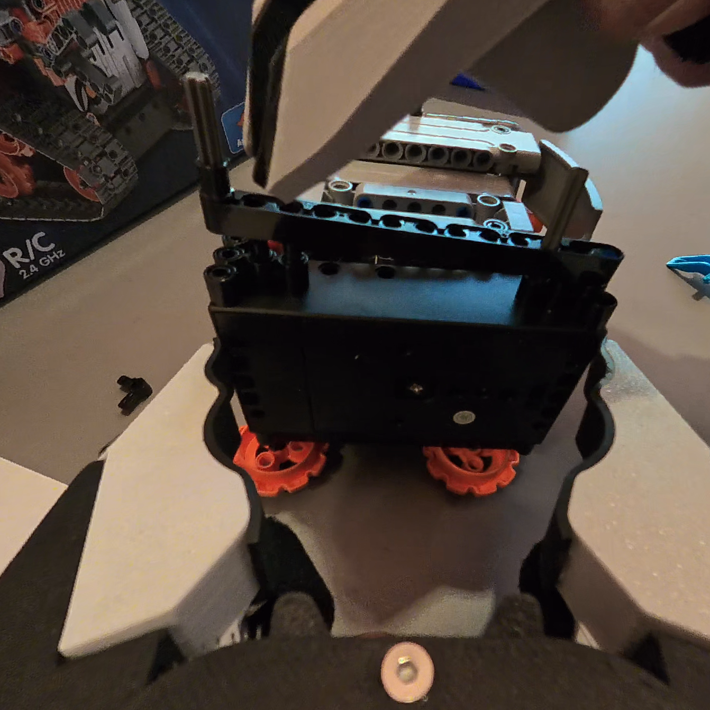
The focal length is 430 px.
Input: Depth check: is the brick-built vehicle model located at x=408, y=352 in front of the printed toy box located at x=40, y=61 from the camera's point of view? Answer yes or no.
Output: yes
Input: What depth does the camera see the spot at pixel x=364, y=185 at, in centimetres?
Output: approximately 13.6 centimetres
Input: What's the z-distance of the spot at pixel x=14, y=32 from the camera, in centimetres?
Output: approximately 20.6 centimetres
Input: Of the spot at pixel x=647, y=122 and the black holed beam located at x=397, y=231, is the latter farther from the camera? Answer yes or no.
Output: no
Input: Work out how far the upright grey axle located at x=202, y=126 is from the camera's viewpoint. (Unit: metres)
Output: approximately 0.091 metres
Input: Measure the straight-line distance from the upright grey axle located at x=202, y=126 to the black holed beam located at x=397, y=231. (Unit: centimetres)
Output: approximately 4.4 centimetres
